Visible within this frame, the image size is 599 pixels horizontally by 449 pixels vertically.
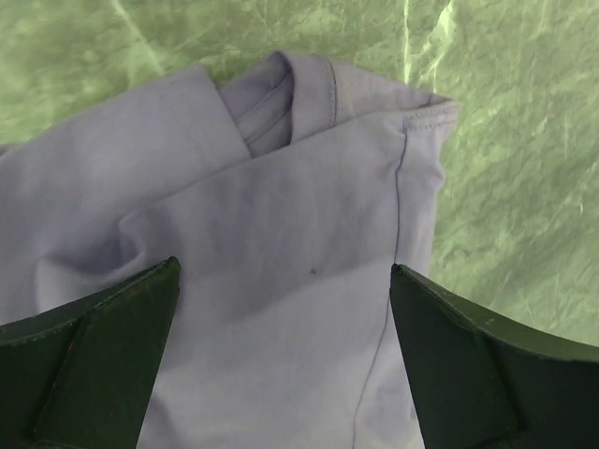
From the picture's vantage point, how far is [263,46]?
6.17 inches

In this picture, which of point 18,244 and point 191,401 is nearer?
point 18,244

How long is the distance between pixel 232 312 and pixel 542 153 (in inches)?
9.01

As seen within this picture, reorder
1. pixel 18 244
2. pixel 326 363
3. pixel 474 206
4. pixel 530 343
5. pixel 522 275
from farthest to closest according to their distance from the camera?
pixel 522 275 > pixel 474 206 > pixel 326 363 > pixel 18 244 > pixel 530 343

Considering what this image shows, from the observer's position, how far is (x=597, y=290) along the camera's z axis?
31.0 cm

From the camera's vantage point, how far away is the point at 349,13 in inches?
6.69

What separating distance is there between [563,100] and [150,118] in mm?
261

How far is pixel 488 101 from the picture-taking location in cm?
21.6

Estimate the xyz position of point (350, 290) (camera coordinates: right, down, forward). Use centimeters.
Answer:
(2.7, 3.2, 18.6)

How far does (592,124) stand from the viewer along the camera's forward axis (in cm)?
26.2

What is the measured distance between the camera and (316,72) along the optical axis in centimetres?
16.5

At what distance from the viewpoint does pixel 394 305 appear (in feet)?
0.469

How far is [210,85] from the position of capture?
0.495 feet

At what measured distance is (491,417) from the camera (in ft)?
0.232

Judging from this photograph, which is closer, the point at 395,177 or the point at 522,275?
the point at 395,177

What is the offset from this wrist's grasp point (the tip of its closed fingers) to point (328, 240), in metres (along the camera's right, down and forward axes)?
(0.020, -0.011, 0.026)

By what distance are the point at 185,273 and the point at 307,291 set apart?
0.059 m

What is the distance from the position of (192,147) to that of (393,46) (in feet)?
0.371

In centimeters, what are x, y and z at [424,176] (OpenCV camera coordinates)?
(6.2, -2.5, 18.0)

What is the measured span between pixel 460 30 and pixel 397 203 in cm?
10.5

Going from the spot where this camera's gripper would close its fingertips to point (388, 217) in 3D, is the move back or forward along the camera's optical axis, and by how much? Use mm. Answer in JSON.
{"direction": "forward", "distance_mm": 33}

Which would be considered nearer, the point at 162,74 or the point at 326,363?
the point at 162,74

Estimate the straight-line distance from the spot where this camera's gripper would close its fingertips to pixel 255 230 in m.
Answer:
0.023

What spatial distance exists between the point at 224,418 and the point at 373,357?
3.32 inches

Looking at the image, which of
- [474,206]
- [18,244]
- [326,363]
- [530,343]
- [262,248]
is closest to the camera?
[530,343]

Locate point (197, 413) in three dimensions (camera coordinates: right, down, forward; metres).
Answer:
(-0.047, 0.087, 0.168)

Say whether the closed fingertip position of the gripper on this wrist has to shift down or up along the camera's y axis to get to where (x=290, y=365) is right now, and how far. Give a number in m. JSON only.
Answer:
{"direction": "down", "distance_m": 0.051}
